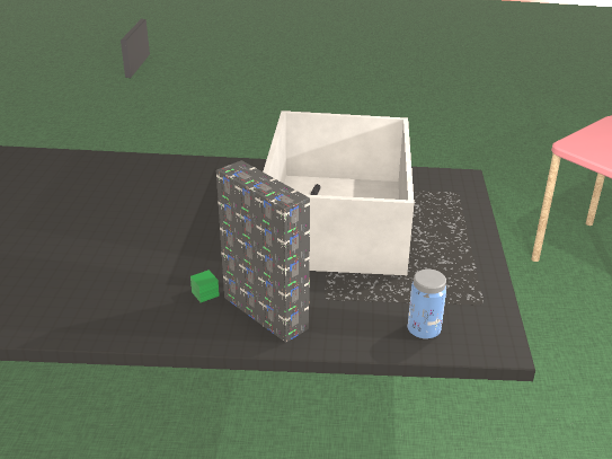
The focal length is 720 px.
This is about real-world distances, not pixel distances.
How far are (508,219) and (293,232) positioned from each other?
1.82 metres

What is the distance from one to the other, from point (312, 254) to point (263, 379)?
0.74 m

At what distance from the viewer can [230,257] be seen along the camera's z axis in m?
1.32

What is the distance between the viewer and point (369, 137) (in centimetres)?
172.3

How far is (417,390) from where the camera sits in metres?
2.03

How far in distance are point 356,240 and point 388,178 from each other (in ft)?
1.31

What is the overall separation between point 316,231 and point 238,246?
0.19 m

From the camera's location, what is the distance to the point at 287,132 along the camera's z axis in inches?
68.40

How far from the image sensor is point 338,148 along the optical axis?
1.75 m

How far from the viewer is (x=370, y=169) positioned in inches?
69.68

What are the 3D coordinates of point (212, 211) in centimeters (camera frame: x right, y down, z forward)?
(-20.9, -4.1, 166.1)

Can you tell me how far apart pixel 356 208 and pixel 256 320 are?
0.28 m

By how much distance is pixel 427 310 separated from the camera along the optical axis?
1.25m

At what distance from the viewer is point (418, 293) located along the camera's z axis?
124.3cm

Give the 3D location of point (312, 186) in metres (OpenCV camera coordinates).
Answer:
(0.017, -0.103, 1.755)

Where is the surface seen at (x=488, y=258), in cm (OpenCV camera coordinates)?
(38.6, 6.3, 150.5)

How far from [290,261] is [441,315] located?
0.957ft

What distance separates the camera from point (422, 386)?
2043 millimetres
